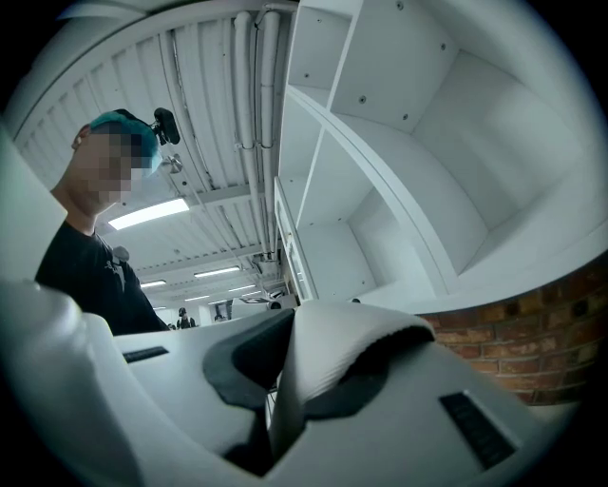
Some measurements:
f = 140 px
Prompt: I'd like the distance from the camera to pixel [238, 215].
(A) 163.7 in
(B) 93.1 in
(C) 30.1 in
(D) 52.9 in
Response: B

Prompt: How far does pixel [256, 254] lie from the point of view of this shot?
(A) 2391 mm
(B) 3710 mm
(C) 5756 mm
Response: B

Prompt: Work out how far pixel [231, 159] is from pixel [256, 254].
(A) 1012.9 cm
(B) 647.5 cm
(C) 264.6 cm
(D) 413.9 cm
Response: C

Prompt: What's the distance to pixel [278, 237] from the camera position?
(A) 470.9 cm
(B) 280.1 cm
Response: B

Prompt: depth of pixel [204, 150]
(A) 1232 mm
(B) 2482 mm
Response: A

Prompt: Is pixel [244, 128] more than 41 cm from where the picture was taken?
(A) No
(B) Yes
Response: B

